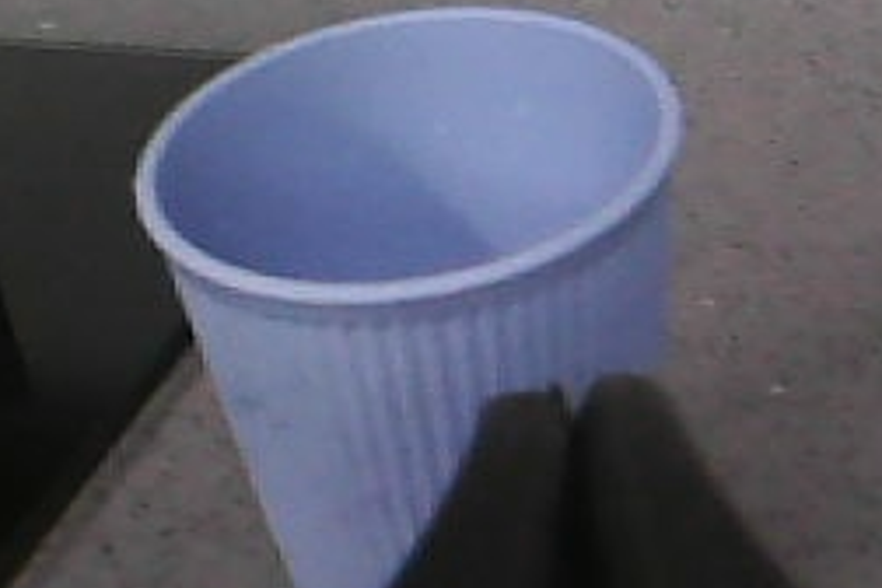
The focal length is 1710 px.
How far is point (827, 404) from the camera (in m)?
0.36
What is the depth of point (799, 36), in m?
0.49
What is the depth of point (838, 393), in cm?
35.9
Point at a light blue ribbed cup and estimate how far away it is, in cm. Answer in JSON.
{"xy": [407, 215], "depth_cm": 30.7}
